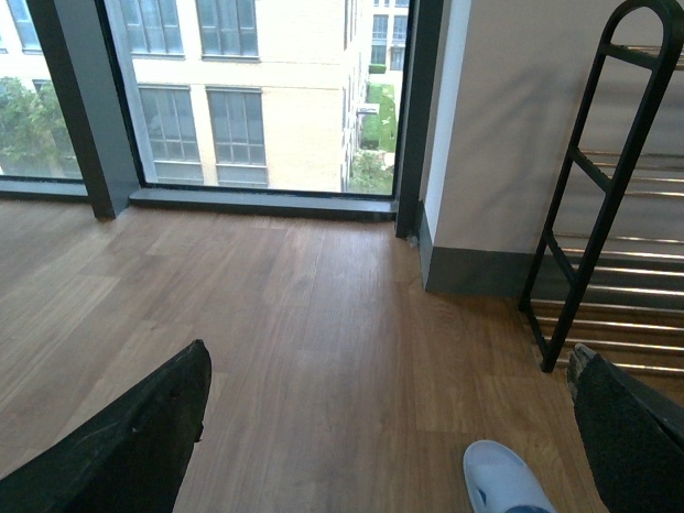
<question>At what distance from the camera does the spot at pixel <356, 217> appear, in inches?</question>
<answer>around 52.6 inches</answer>
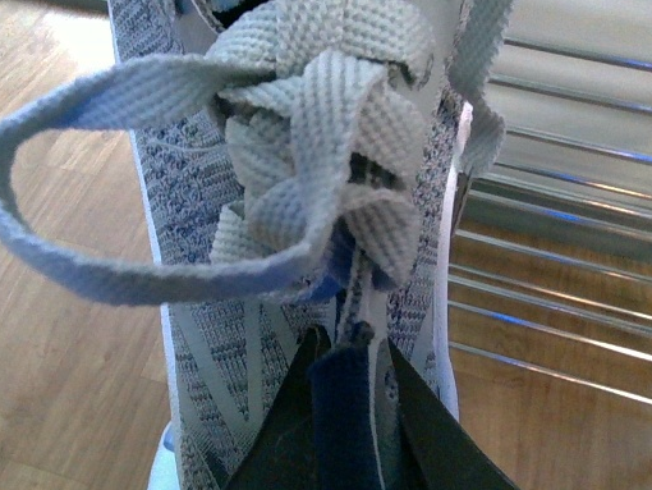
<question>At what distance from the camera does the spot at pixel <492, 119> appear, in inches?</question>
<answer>around 4.5 inches</answer>
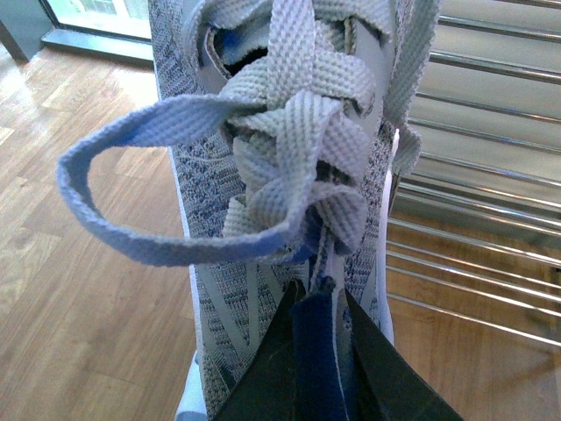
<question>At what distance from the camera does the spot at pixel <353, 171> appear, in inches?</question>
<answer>around 2.7 inches</answer>
